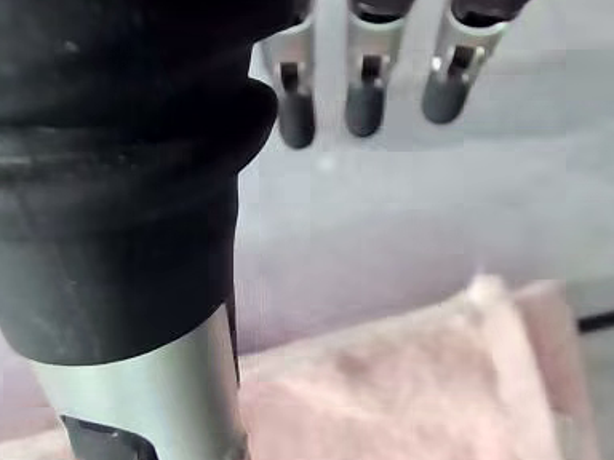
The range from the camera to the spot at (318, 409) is 24 centimeters.
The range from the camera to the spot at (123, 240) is 6 centimeters.
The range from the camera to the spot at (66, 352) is 7 centimeters.
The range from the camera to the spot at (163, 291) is 7 centimeters.
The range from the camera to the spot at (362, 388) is 24 centimeters.
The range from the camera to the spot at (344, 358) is 24 centimeters.
